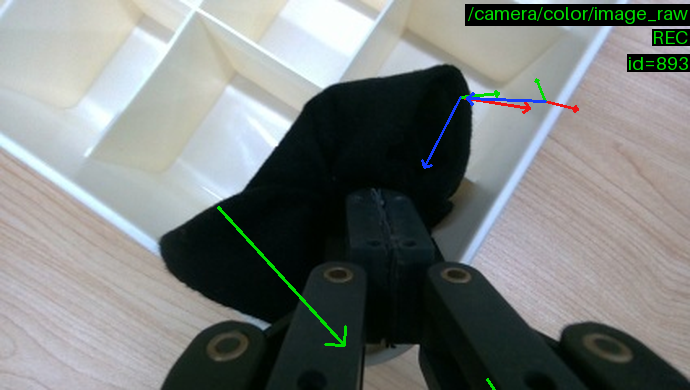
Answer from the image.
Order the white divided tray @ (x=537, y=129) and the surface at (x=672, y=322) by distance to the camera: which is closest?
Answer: The white divided tray @ (x=537, y=129).
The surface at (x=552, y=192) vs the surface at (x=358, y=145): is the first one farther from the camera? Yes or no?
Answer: Yes.
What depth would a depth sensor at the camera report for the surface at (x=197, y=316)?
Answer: 16.1 centimeters.
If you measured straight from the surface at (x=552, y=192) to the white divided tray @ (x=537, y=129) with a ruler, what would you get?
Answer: 8.9 centimeters.
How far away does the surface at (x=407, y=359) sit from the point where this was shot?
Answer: 15.6 centimeters.
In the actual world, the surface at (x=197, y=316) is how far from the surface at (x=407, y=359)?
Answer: 9.7 centimeters.
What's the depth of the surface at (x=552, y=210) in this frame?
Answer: 16.2 centimeters.
